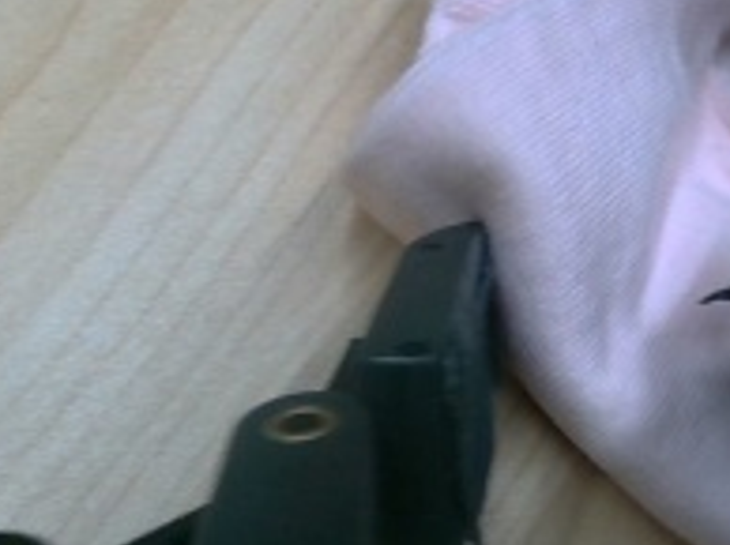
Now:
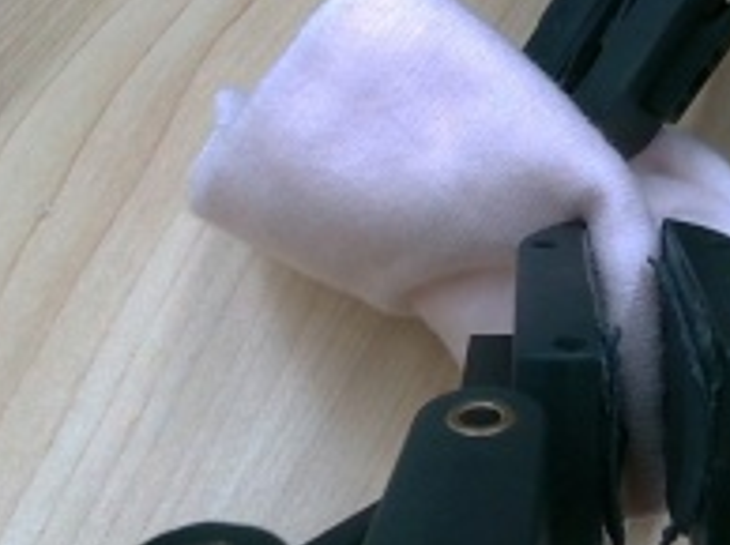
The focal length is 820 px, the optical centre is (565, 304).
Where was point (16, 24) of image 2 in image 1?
out of view
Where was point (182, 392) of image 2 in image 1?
[308, 145]
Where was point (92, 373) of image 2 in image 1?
[201, 101]
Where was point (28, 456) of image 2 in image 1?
[118, 173]
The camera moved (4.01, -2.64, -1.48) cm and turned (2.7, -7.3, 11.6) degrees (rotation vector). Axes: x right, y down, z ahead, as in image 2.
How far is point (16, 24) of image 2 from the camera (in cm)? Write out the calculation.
Match in image 1: out of view, so can't triangulate
Estimated depth ≈ 18.5 cm
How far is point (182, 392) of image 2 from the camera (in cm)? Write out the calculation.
Match in image 1: (308, 145)
Lens distortion: small
Without the rotation = (308, 145) rotated by (-2.7, 7.3, -11.6) degrees = (398, 231)
Disparity in x = 398 - 182 = 216 px
Pixels from centre = 398 - 565 = -167 px
Depth = (focal length × move right - pixels from centre × move ahead) / disparity = (820 × 4.01 - (-167) × (-1.48)) / 216 = (3288.2 - 247.16) / 216 = 3041.04 / 216 = 14.1 cm
